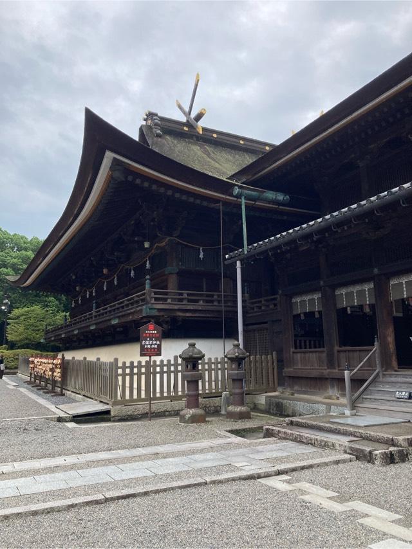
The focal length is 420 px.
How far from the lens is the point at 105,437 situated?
7535 mm

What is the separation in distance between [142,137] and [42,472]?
680 inches

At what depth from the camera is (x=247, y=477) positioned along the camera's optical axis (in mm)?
4703

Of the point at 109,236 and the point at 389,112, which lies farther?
the point at 109,236

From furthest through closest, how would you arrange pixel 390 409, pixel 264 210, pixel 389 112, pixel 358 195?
pixel 264 210
pixel 358 195
pixel 389 112
pixel 390 409

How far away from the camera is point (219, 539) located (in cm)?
316

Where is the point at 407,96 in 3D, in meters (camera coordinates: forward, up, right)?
(8.74, 3.67, 4.16)

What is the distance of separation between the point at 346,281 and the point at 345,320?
4316 millimetres

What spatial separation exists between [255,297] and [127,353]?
549cm

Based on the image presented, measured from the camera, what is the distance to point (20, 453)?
20.7 ft

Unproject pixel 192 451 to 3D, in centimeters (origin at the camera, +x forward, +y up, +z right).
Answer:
(611, -255, -20)

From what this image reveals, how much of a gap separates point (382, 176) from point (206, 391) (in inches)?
279

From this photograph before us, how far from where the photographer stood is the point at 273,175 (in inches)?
515

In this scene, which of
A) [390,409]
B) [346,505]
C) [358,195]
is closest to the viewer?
[346,505]

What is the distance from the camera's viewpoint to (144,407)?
9.85m

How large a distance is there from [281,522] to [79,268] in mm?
21079

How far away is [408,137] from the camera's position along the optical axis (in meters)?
9.70

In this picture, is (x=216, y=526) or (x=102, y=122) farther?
(x=102, y=122)

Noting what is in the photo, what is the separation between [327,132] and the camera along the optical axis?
10352 mm

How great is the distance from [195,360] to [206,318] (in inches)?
166

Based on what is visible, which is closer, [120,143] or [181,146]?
[120,143]

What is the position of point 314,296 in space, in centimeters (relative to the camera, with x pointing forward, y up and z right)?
(1191, -62, 305)

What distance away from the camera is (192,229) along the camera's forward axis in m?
14.3
